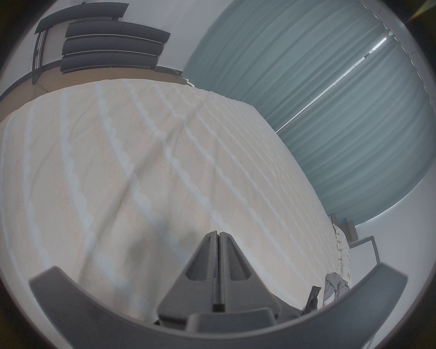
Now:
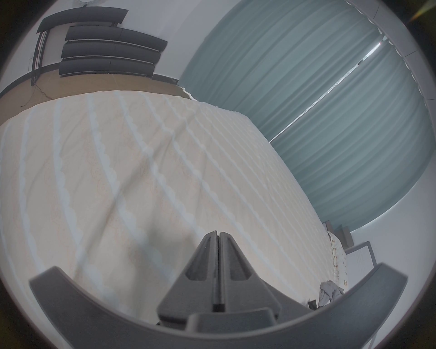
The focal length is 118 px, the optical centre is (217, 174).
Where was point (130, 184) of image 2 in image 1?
[144, 167]
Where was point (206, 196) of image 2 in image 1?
[219, 180]
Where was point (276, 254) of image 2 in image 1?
[287, 241]
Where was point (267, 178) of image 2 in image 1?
[276, 167]
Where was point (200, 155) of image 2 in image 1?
[211, 141]
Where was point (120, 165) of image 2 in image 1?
[133, 148]
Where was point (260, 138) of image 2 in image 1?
[267, 128]
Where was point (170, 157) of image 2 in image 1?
[183, 142]
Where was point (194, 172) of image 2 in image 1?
[207, 157]
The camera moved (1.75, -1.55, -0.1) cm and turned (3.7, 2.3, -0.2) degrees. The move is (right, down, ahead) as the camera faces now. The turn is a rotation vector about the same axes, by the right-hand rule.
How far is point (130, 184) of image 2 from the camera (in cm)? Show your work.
In image 1: (144, 167)
Lens distortion: too large to triangulate
Estimated depth ≈ 14.7 cm
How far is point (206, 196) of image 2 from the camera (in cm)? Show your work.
In image 1: (219, 180)
Lens distortion: small
With the camera's turn undone = (219, 180) rotated by (-3.7, -2.3, 0.2) degrees = (214, 188)
Parallax in x = 214 − 206 = 8 px, too small to triangulate
Estimated depth ≈ 22.7 cm
